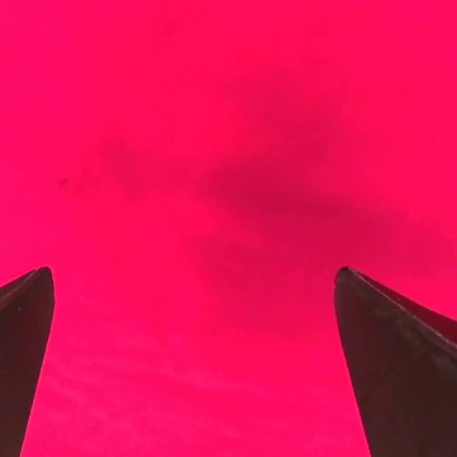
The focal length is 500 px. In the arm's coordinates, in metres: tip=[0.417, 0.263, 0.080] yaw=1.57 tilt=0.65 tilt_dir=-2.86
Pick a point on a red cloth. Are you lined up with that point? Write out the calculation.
Red cloth: at (203, 109)
Where the gripper would land if lowered vertically: (225, 227)
Error right in the image ≈ -0.009 m
Error up in the image ≈ 0.048 m
Image right, in the arm's axes = (cos(yaw), sin(yaw)) = (cos(1.57), sin(1.57)) = (0.001, 1.000)
Image up, in the arm's axes = (-sin(yaw), cos(yaw)) = (-1.000, 0.001)
Move = error right × image right + error up × image up = -0.009 × (0.001, 1.000) + 0.048 × (-1.000, 0.001) = (-0.048, -0.009) m
Goal = tip + move = (0.417, 0.263) + (-0.048, -0.009) = (0.369, 0.254) m
Length of the move = √((-0.048)² + (-0.009)²) = 0.049 m
Lined up (within 0.02 m)? 0.049 ≥ 0.02, so no
